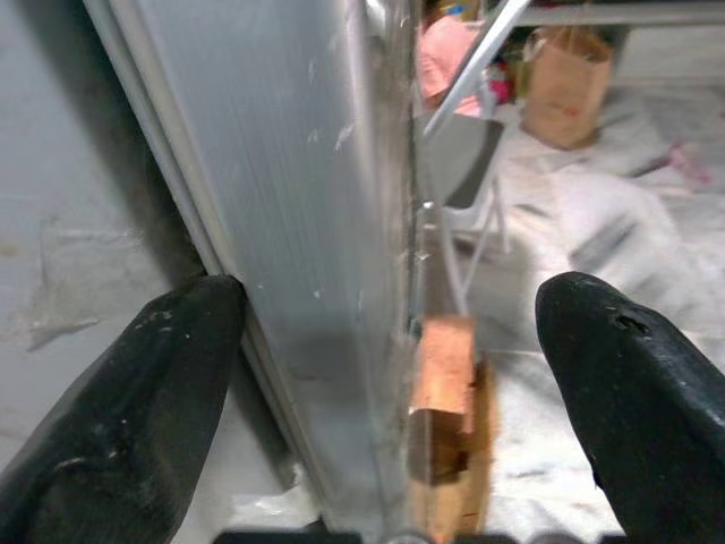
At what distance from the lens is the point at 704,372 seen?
0.209ft

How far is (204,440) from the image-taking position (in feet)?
0.256

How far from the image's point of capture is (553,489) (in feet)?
2.724

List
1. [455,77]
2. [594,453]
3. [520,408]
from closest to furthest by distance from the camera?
[594,453] → [455,77] → [520,408]

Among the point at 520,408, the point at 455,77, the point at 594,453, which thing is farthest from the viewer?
the point at 520,408

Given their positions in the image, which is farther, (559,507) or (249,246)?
(559,507)

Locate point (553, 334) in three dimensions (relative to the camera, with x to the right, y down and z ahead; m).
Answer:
(0.040, 0.014, 0.098)

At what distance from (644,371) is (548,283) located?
44 millimetres

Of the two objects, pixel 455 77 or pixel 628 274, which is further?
pixel 628 274

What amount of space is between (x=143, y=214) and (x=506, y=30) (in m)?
0.645

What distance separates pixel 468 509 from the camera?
31.46 inches

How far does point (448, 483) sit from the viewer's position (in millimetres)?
835

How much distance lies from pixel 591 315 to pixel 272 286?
0.205ft

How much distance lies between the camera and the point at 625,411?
6.9cm

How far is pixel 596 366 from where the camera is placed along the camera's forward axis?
0.255ft

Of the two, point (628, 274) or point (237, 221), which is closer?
point (237, 221)

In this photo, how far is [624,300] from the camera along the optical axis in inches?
3.36

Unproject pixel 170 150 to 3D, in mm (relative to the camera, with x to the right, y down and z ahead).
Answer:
(-34, -21, 80)

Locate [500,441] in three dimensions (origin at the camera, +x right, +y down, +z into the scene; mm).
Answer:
(259, 331, 893)

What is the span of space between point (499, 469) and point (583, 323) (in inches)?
34.80

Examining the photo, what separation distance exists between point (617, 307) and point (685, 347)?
12 millimetres

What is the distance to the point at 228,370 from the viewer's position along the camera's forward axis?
0.285ft
